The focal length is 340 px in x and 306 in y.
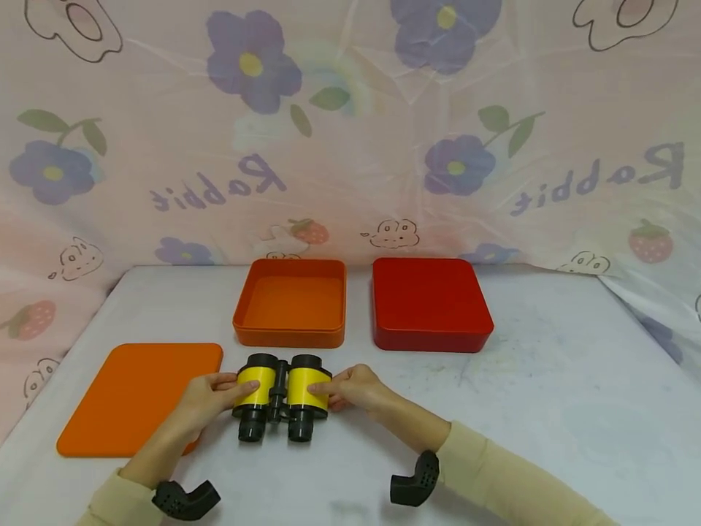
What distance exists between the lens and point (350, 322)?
2.007ft

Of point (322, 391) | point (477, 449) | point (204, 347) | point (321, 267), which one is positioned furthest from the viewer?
point (321, 267)

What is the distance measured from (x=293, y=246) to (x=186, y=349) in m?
0.279

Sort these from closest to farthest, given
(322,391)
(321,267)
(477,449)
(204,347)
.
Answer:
(477,449) < (322,391) < (204,347) < (321,267)

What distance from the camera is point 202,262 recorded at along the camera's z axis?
2.361 ft

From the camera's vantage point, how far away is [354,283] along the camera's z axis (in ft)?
2.251

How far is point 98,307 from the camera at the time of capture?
62.3 cm

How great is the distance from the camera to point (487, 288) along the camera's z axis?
2.281ft

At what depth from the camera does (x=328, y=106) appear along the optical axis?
16.90 inches

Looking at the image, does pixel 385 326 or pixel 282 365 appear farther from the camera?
pixel 385 326

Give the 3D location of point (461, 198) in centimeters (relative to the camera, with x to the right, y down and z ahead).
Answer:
(17.5, -11.2, 54.6)

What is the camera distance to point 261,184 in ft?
1.767

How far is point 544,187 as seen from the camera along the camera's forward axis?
563 mm

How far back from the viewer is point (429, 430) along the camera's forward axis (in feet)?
1.248

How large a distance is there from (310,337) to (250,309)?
0.115 m

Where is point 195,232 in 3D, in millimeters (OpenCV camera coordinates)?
(-301, -64, 648)

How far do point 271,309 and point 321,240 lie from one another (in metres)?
0.174

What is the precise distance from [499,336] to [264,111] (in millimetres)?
542

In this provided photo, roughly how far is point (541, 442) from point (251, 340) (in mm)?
448

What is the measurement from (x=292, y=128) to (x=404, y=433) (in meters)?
0.443

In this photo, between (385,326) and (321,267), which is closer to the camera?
(385,326)

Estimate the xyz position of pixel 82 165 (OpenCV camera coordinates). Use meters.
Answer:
(-0.425, -0.171, 0.522)

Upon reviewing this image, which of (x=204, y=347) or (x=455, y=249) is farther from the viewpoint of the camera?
(x=455, y=249)
